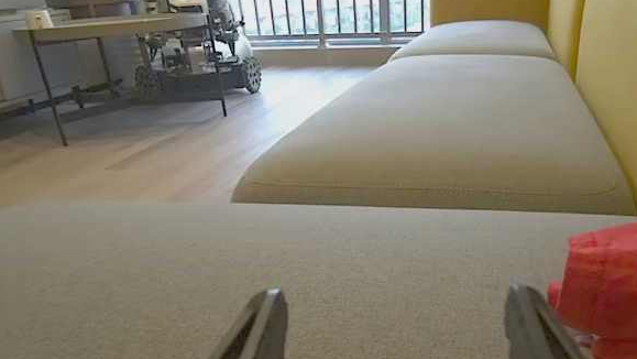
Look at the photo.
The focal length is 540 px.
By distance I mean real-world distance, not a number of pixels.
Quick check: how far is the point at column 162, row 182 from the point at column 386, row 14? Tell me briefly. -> Around 260 cm.
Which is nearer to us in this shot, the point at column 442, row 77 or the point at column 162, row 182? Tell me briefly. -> Going with the point at column 442, row 77.
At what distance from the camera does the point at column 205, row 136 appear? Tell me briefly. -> About 245 cm from the camera.
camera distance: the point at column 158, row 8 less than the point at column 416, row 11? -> Yep.
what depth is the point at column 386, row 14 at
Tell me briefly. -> About 401 cm from the camera.
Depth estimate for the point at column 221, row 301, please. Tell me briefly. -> Around 37 cm.
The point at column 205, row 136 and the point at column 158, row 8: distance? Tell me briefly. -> Estimated: 108 cm.
